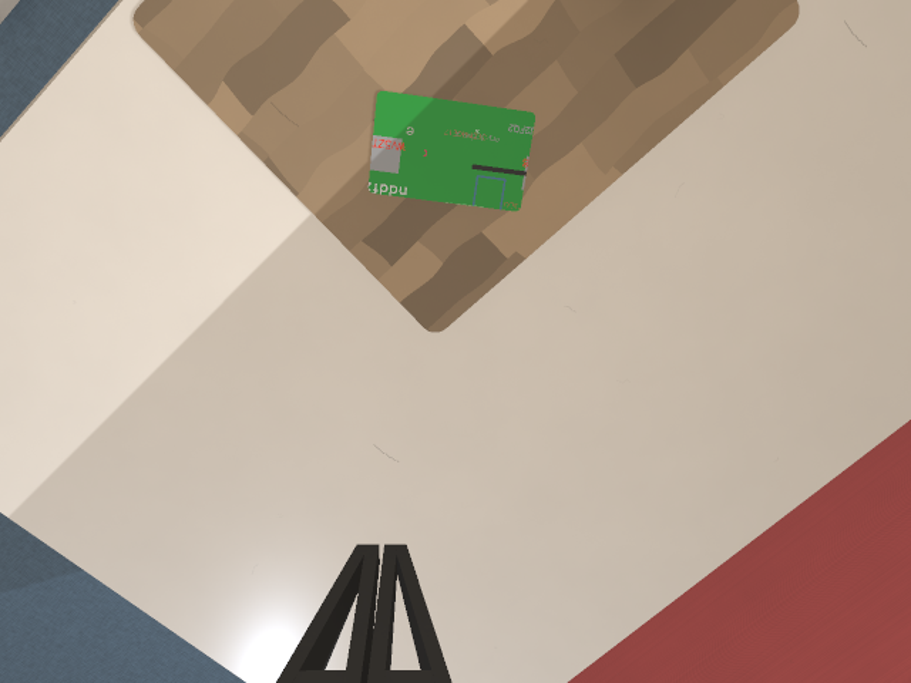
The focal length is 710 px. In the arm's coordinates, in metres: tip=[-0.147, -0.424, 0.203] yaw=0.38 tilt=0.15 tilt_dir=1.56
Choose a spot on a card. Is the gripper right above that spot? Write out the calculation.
Card: pixel (450, 151)
Going straight down, the gripper lands at: (393, 229)
Gap right in the image ~ 0.031 m
Gap up in the image ~ 0.043 m
Image right, in the arm's axes = (cos(yaw), sin(yaw)) = (cos(0.38), sin(0.38)) = (0.929, 0.371)
Image up, in the arm's axes = (-sin(yaw), cos(yaw)) = (-0.371, 0.929)
Move = gap right * image right + gap up * image up = 0.031 * (0.929, 0.371) + 0.043 * (-0.371, 0.929) = (0.013, 0.051) m
New position = tip + move = (-0.147, -0.424) + (0.013, 0.051) = (-0.134, -0.373) m
Length of the move = sqrt(0.013**2 + 0.051**2) = 0.053 m
Lined up (within 0.02 m)? 0.053 >= 0.02, so no
